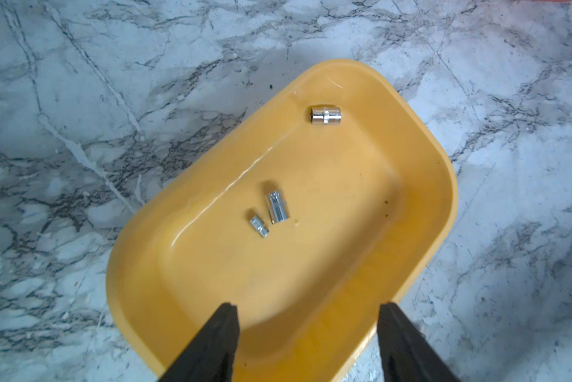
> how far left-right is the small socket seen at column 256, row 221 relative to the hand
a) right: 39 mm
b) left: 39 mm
b)
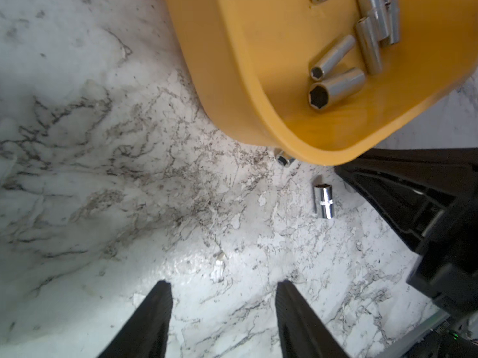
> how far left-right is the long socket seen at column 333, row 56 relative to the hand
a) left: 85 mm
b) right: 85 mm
b)
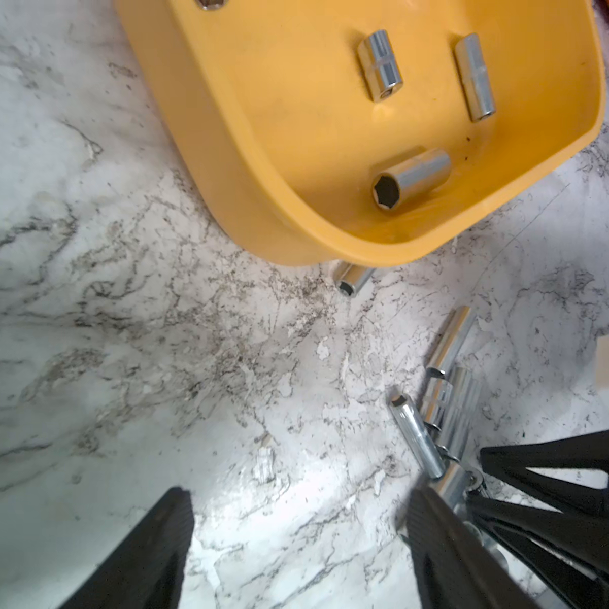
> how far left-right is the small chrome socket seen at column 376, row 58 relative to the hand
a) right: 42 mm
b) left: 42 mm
a)
